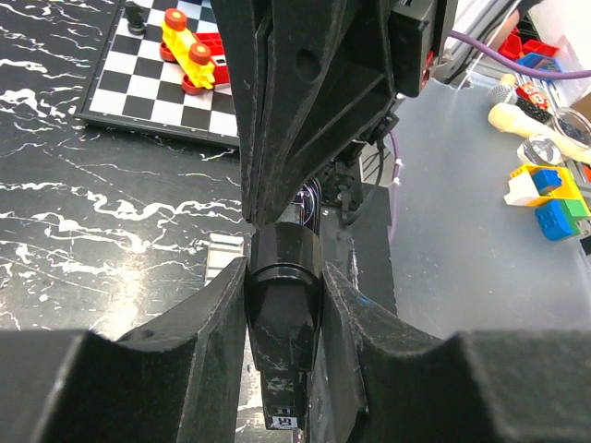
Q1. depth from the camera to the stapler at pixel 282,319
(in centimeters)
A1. 12.7 cm

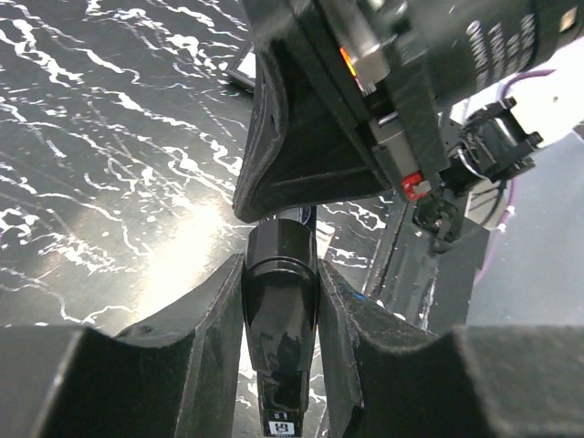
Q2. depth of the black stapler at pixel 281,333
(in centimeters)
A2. 12.9 cm

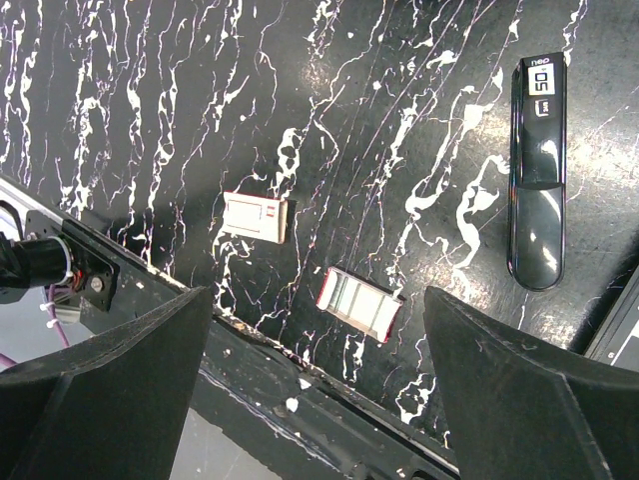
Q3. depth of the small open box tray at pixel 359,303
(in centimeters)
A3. 34.3 cm

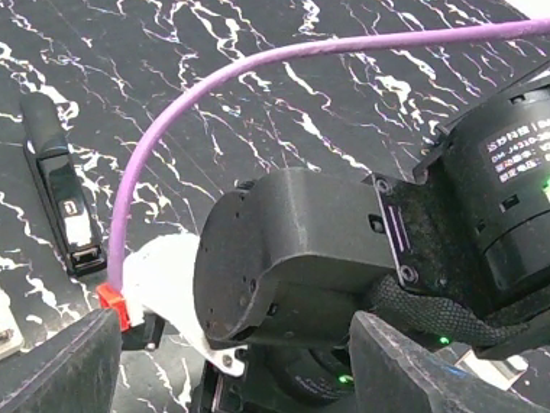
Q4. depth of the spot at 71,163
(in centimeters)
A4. 44.0 cm

